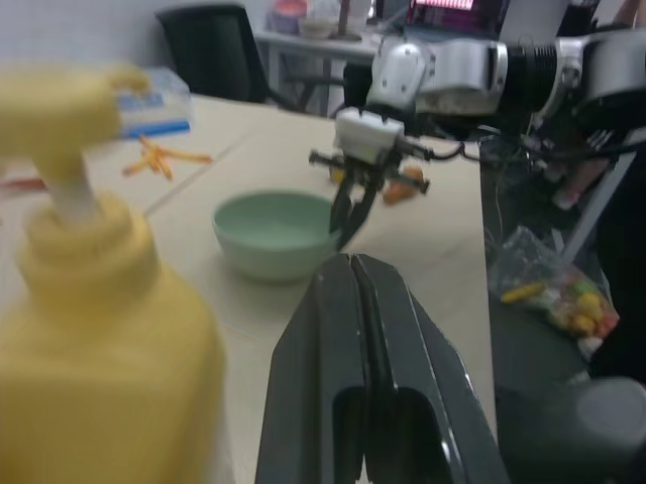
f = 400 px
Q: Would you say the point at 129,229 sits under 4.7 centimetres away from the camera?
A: no
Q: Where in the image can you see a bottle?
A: 100,334
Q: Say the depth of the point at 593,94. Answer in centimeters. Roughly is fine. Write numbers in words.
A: thirty-one centimetres
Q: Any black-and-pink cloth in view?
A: no
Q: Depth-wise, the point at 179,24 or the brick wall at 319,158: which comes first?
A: not in this picture
